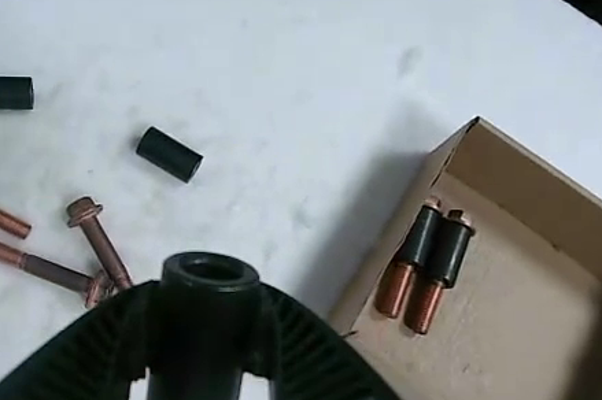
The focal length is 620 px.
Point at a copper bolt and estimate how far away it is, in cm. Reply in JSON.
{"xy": [81, 211], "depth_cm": 31.0}
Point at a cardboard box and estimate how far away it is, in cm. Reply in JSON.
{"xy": [524, 380], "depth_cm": 33.7}
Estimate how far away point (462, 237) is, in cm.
33.8
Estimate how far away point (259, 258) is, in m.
0.33
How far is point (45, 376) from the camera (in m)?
0.10
